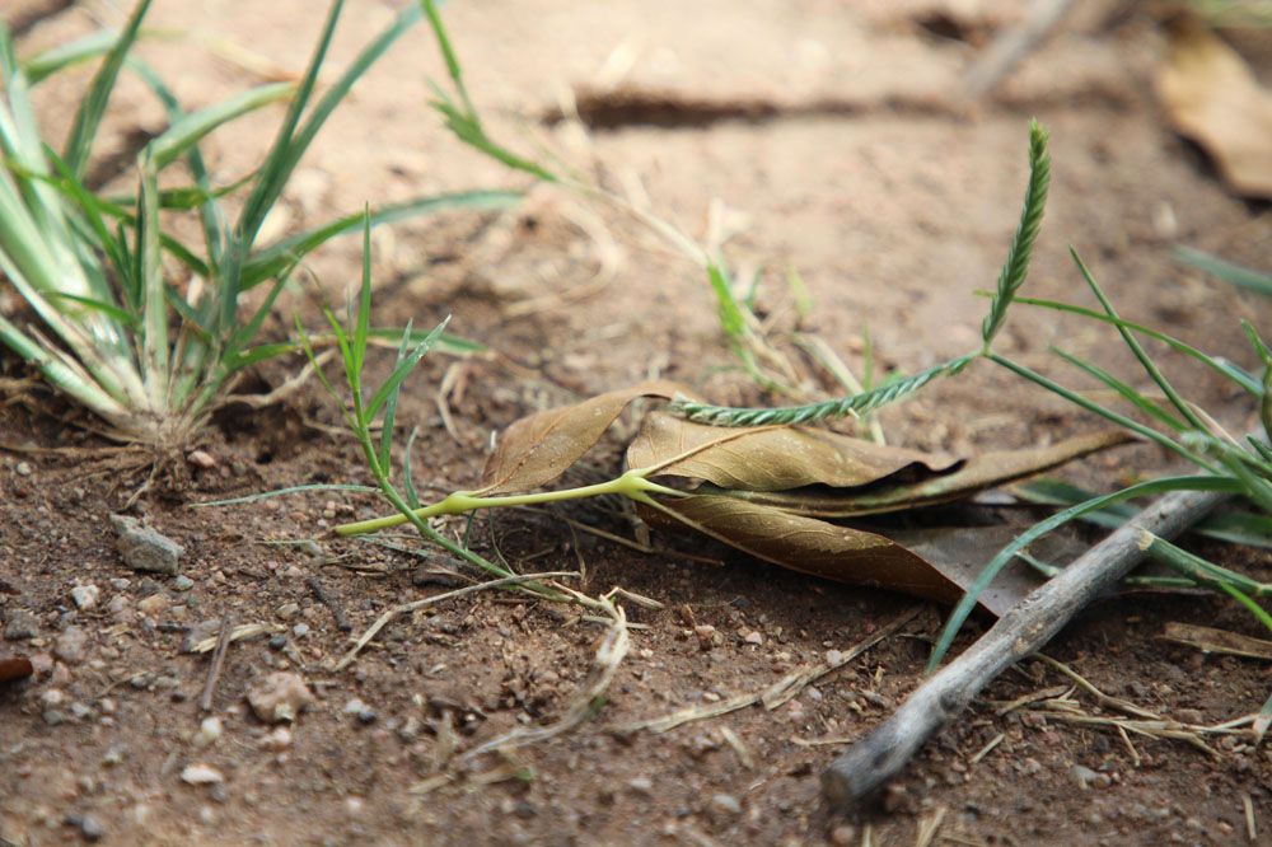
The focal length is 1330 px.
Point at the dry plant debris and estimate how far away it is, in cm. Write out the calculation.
Position in the image: (770, 488)
Endpoints: (344, 527), (1126, 438)
Size in pixels = √((1126 − 344)² + (527 − 438)²) = 787 px
Physical size ≈ 15.8 cm
Distance = focal length × physical size / size in pixels = 1330 × 15.8 / 787 = 26.7 cm
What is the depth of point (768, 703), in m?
0.243
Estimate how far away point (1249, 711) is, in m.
0.251
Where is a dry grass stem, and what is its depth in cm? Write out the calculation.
Position in the image: (775, 689)
Endpoints: (615, 730), (920, 611)
Size in pixels = √((920 − 615)² + (730 − 611)²) = 327 px
Physical size ≈ 6.1 cm
Distance = focal length × physical size / size in pixels = 1330 × 6.1 / 327 = 24.8 cm
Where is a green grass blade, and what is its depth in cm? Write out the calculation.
Position in the image: (1050, 527)
Endpoints: (927, 661), (1230, 478)
Size in pixels = √((1230 − 927)² + (661 − 478)²) = 354 px
Physical size ≈ 6.5 cm
Distance = focal length × physical size / size in pixels = 1330 × 6.5 / 354 = 24.4 cm
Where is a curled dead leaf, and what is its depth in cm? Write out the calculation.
Position in the image: (833, 466)
Endpoints: (627, 458), (1131, 439)
Size in pixels = √((1131 − 627)² + (458 − 439)²) = 504 px
Physical size ≈ 10.3 cm
Distance = focal length × physical size / size in pixels = 1330 × 10.3 / 504 = 27.2 cm
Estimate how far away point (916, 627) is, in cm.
26.2
